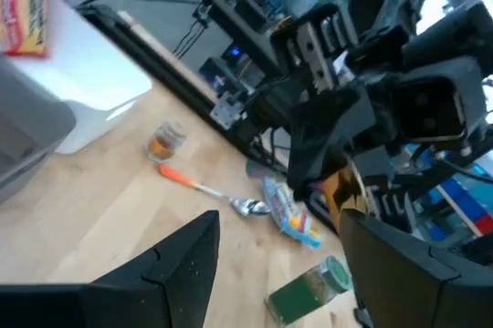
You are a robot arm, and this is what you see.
The TCP must translate sideways to align with the green-lidded spice jar, by 5.9 cm right.
The remaining forward travel before the fingers are even with the green-lidded spice jar is 18.6 cm.
Going by the hand-eye camera, the hand must shift toward the green-lidded spice jar down.
